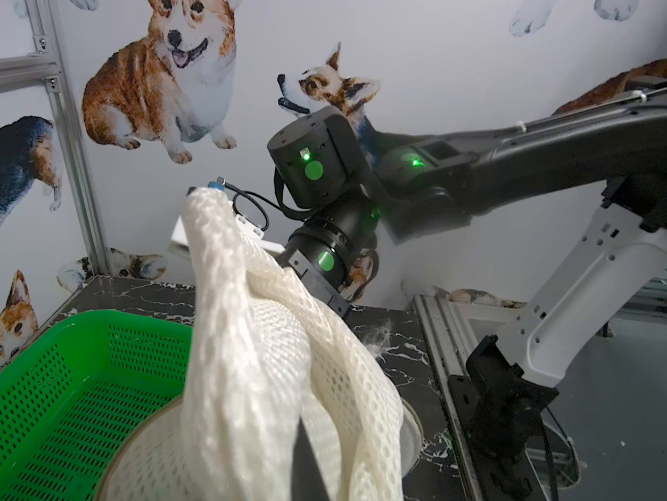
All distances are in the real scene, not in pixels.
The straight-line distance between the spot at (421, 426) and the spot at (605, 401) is 0.309 m.
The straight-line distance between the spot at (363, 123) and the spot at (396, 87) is 0.075 m.
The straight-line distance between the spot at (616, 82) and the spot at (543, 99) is 0.099 m.
